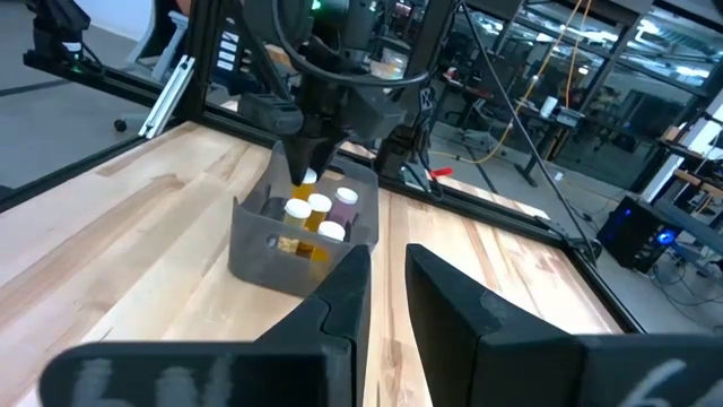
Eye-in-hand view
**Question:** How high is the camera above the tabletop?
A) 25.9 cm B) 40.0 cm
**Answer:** A

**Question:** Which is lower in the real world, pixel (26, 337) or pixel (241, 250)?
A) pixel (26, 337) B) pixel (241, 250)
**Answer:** A

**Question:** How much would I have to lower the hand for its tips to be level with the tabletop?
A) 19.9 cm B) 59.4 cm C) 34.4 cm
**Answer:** A

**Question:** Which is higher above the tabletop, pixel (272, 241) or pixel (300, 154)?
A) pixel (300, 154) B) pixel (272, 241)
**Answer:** A

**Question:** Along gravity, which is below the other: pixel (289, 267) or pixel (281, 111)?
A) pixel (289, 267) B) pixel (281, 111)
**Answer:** A

